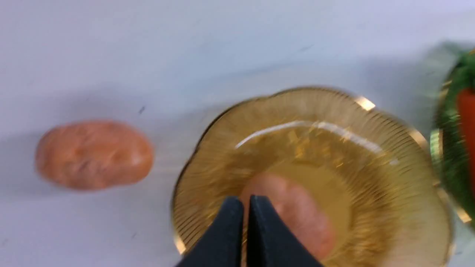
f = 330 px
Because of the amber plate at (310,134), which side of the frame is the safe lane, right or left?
left
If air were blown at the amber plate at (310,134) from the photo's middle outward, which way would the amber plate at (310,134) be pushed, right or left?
right
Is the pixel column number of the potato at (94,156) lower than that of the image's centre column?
yes
